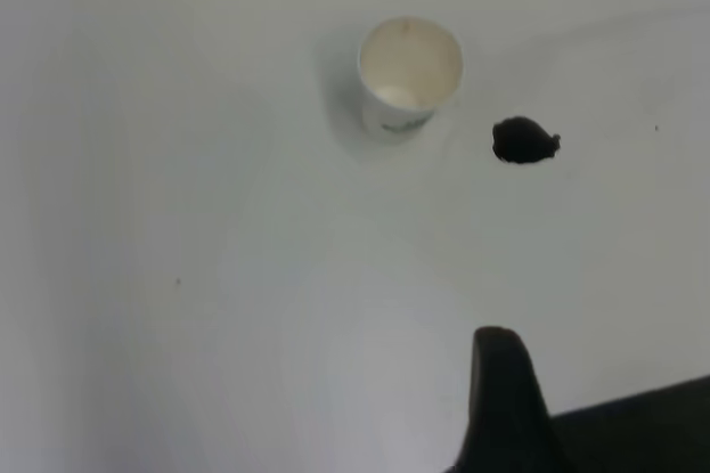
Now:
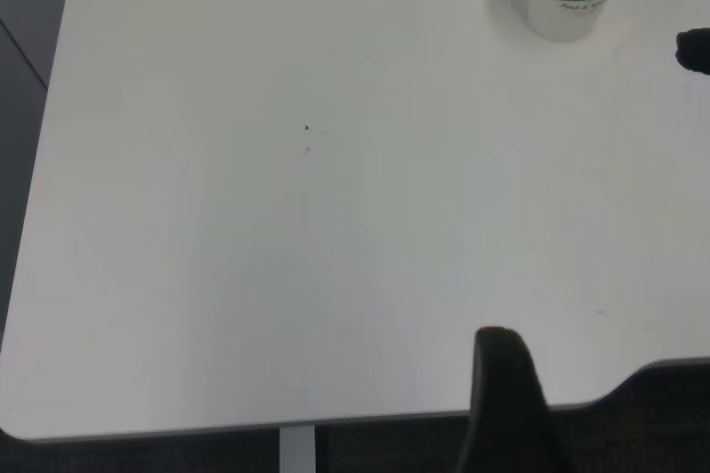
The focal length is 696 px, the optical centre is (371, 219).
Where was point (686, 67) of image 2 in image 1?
[502, 160]
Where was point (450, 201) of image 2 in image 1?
[315, 321]
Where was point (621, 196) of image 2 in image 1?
[456, 294]
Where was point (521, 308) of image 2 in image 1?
[384, 412]
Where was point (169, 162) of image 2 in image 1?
[44, 323]
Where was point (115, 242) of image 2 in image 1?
[10, 414]
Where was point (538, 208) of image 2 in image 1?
[390, 316]
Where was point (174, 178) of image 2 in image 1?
[53, 339]
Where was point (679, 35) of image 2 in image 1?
[495, 127]
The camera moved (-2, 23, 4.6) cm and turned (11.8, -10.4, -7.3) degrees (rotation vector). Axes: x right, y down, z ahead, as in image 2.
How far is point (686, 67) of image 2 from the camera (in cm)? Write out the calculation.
Match in image 1: (502, 160)
Lens distortion: small
With the camera's turn undone = (502, 160) rotated by (-11.8, 10.4, 7.3) degrees = (638, 331)
Disparity in y = 331 − 67 = 264 px
Pixels from centre = 331 − 219 = 112 px
Depth = (focal length × move down − pixels from centre × move ahead) ÷ disparity = (696 × 23 − 112 × 4.6) ÷ 264 = (16008 − 515.2) ÷ 264 = 15492.8 ÷ 264 = 58.7 cm
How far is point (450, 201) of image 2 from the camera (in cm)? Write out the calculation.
Match in image 1: (315, 321)
Lens distortion: small
With the camera's turn undone = (315, 321) rotated by (-11.8, 10.4, 7.3) degrees = (419, 474)
Disparity in y = 474 − 201 = 273 px
Pixels from centre = 474 − 219 = 255 px
Depth = (focal length × move down − pixels from centre × move ahead) ÷ disparity = (696 × 23 − 255 × 4.6) ÷ 273 = (16008 − 1173) ÷ 273 = 14835 ÷ 273 = 54.3 cm
